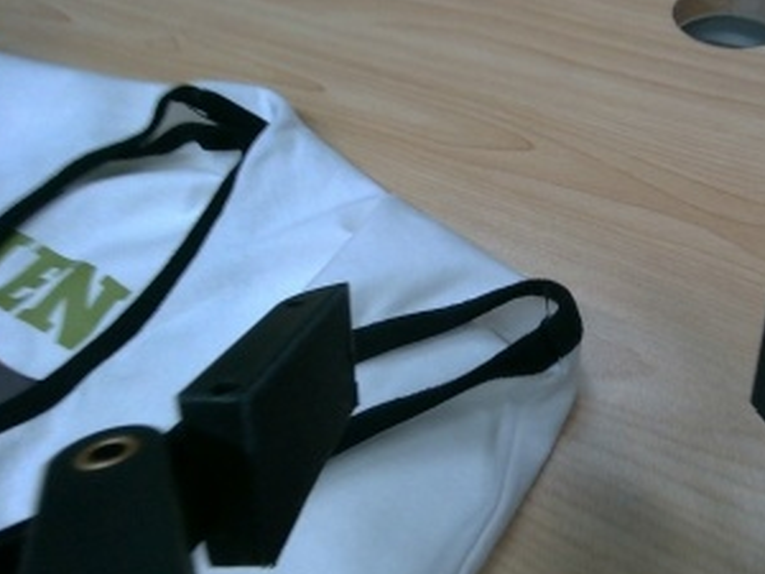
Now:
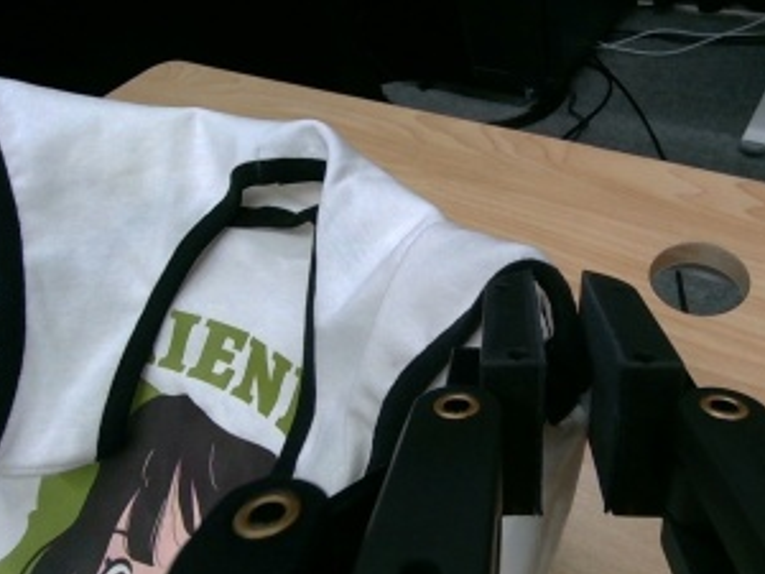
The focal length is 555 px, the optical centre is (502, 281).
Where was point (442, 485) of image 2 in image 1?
on the gripper
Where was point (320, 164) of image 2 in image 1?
moved
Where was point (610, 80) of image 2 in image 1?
out of view
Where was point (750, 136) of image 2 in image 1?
out of view
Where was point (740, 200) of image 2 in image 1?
out of view
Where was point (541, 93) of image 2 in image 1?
out of view
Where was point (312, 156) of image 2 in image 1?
moved
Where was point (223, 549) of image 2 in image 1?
on the gripper
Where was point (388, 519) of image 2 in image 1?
on the gripper
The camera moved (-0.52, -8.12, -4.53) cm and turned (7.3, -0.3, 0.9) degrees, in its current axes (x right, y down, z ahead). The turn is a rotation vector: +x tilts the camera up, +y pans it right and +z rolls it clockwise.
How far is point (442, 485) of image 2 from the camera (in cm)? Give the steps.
Match in image 1: it moves with the camera, so can't triangulate
Depth by eye ≈ 5.7 cm
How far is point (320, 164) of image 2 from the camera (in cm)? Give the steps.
Match in image 1: it moved, so can't triangulate
Depth by eye ≈ 19.8 cm
